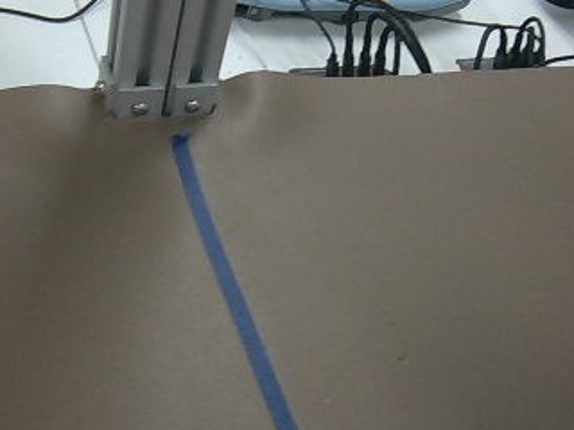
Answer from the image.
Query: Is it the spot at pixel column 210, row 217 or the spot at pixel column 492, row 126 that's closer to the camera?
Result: The spot at pixel column 210, row 217.
